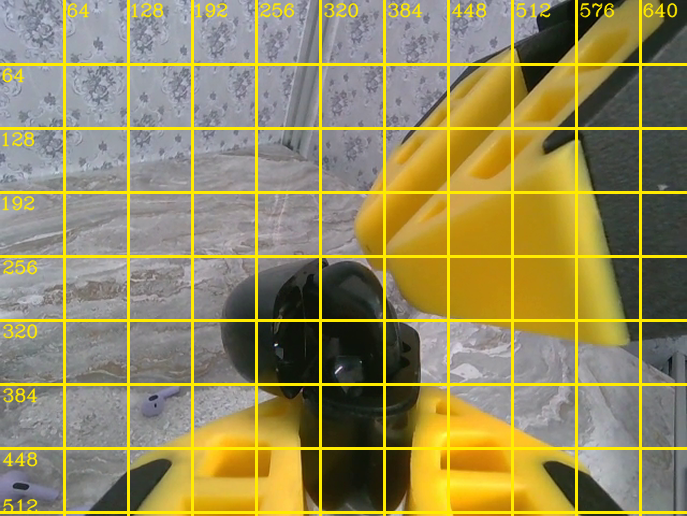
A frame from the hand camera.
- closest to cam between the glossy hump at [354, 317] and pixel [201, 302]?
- The glossy hump at [354, 317].
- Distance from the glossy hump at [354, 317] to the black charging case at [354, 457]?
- 2.1 centimeters.
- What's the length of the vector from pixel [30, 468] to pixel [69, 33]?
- 45.7 centimeters.
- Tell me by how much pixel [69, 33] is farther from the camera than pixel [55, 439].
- 20.4 centimeters.
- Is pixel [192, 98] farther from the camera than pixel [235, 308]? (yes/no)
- Yes.
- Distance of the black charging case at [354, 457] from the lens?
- 6.3 centimeters.
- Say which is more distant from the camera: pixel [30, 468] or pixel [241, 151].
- Pixel [241, 151].
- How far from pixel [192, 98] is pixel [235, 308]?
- 66.1 centimeters.
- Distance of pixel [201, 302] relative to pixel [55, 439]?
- 16.2 centimeters.
